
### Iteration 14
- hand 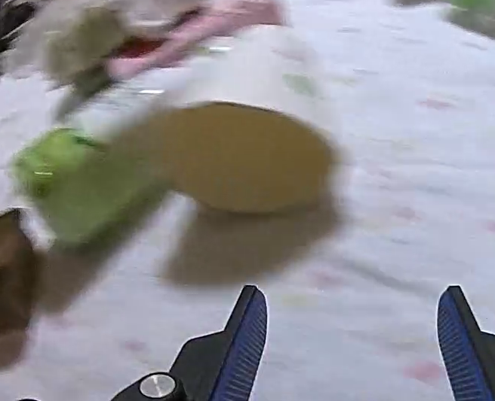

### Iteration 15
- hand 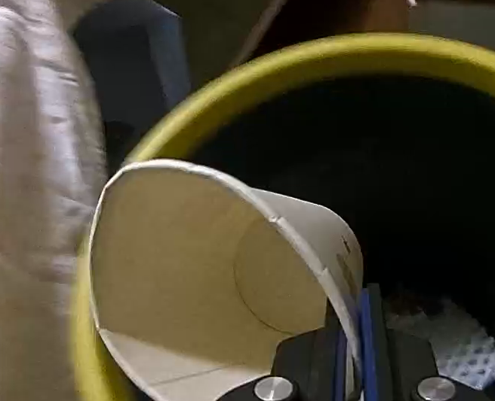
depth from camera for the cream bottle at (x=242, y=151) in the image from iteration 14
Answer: 7.5 inches
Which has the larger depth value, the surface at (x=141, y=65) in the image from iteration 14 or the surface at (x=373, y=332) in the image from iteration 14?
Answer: The surface at (x=141, y=65) in the image from iteration 14
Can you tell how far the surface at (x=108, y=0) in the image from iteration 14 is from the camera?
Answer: 11.8 inches
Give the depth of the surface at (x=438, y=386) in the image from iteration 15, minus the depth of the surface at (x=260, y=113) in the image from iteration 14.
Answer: -4.2 inches
